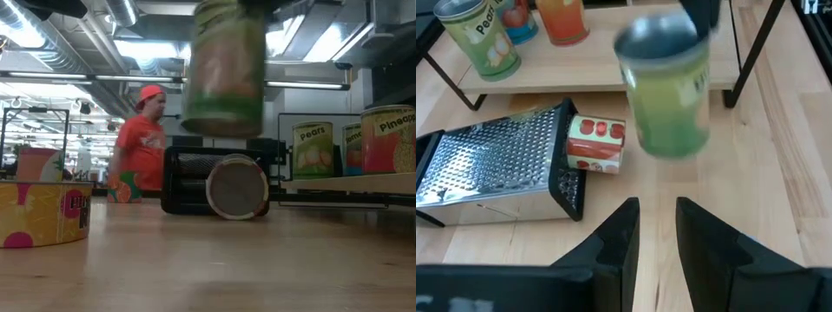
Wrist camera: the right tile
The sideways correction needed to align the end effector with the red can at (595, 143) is 4.7 centimetres to the left.
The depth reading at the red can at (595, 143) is 29.6 centimetres.
